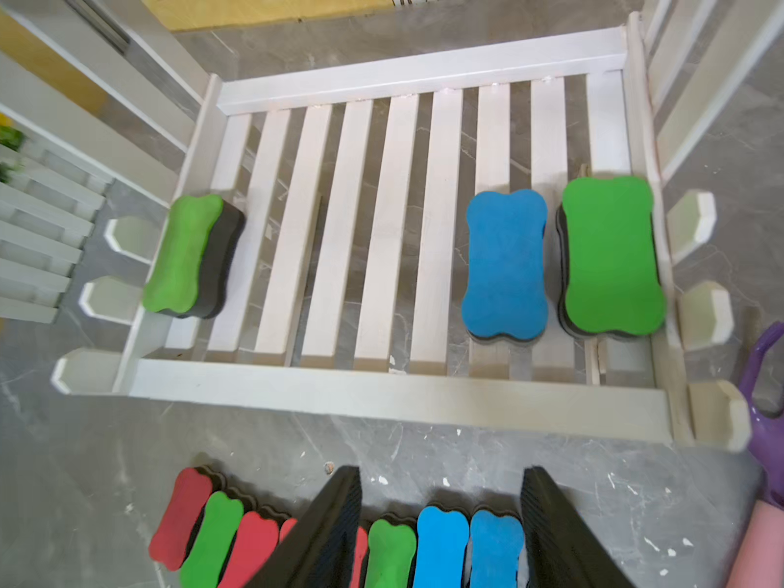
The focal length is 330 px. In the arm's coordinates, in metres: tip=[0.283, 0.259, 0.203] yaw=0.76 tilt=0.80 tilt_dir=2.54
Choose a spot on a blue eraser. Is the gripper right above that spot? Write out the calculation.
Blue eraser: at (506, 265)
Going straight down, the gripper lands at: (486, 437)
Gap right in the image ~ 0.023 m
Gap up in the image ~ 0.080 m
Image right, in the arm's axes = (cos(yaw), sin(yaw)) = (cos(0.76), sin(0.76)) = (0.725, 0.689)
Image up, in the arm's axes = (-sin(yaw), cos(yaw)) = (-0.689, 0.725)
Move = gap right * image right + gap up * image up = 0.023 * (0.725, 0.689) + 0.080 * (-0.689, 0.725) = (-0.038, 0.074) m
New position = tip + move = (0.283, 0.259) + (-0.038, 0.074) = (0.245, 0.333) m
Distance to move = sqrt((-0.038)**2 + 0.074**2) = 0.083 m
Lined up (within 0.02 m)? 0.083 >= 0.02, so no
